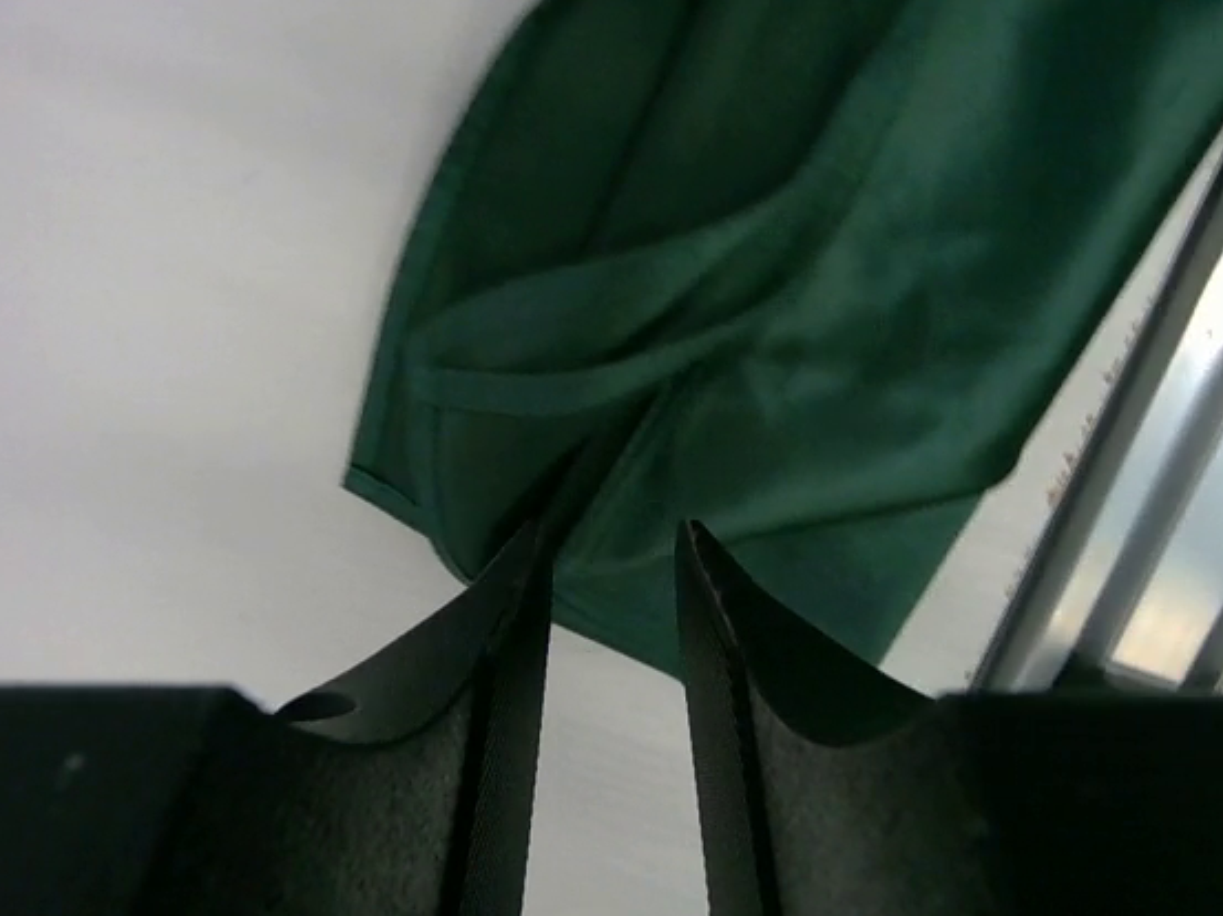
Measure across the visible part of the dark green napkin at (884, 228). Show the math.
True size ≈ 14.8 cm
Endpoints: (533, 9), (1077, 349)
Size in pixels = √((1077 - 533)² + (349 - 9)²) = 642 px
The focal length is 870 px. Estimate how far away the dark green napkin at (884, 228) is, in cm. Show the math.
Distance = focal length · true size / size in pixels = 870 · 14.8 / 642 = 20.1 cm
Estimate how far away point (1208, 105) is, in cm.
18.4
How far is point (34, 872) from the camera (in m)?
0.030
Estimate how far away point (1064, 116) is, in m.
0.187
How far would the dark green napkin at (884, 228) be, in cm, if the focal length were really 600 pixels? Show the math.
Distance = focal length · true size / size in pixels = 600 · 14.8 / 642 = 13.8 cm
